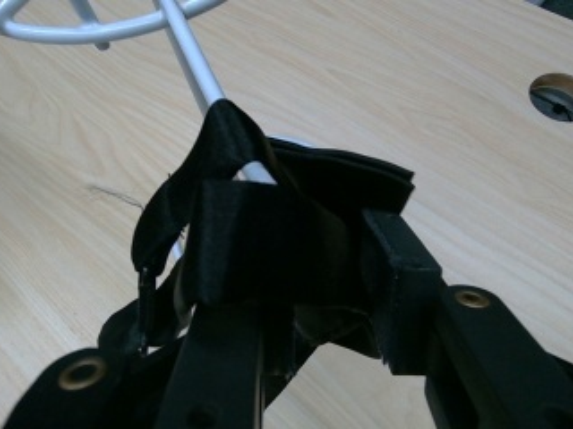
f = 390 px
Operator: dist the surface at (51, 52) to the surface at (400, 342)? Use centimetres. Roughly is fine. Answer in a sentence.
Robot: Going straight from the surface at (51, 52) to the surface at (400, 342) covers 43 centimetres.
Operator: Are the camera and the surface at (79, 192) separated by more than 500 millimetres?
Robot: No
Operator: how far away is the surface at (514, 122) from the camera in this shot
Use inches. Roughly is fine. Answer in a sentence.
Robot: The range from the camera to the surface at (514, 122) is 12 inches.
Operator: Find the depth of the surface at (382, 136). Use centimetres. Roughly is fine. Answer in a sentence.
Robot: The range from the camera to the surface at (382, 136) is 30 centimetres.
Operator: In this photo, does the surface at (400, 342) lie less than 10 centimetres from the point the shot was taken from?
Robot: Yes
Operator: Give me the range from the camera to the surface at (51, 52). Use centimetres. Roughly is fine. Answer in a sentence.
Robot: The surface at (51, 52) appears at a camera distance of 38 centimetres.
